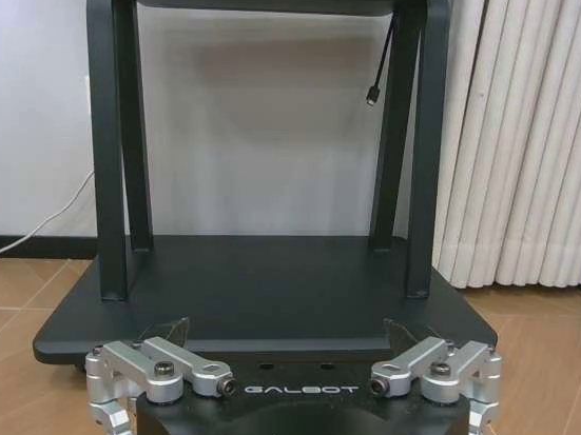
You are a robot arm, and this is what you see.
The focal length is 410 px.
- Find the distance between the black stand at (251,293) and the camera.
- I'd estimate 0.729 m.
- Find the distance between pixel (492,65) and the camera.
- I'd estimate 0.792 m.
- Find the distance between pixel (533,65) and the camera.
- I'd estimate 0.802 m.
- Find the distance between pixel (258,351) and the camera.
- I'd estimate 0.593 m.
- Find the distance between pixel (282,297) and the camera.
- I'd estimate 0.723 m.
